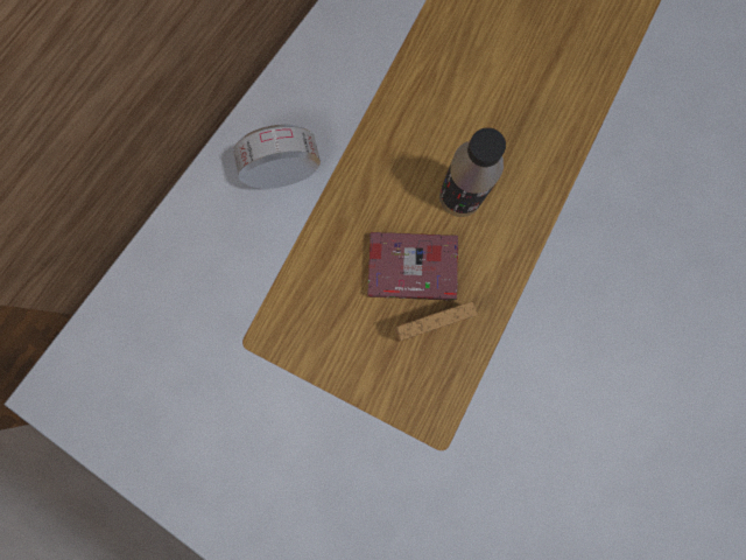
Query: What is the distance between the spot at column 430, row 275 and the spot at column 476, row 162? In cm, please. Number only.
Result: 14
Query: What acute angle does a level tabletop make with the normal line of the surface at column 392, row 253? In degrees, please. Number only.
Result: 90
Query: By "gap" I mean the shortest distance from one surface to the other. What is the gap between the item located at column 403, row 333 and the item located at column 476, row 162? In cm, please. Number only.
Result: 10
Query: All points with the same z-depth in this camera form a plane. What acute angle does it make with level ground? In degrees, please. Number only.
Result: 8
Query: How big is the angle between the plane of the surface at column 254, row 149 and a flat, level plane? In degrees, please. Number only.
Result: 22
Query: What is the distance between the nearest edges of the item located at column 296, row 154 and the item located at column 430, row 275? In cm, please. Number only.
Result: 9
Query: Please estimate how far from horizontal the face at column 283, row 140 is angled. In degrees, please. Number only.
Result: 19
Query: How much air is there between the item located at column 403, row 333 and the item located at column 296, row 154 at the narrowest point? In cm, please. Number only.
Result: 18
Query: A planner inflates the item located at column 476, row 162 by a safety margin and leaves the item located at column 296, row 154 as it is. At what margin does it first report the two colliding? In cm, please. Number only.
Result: 13
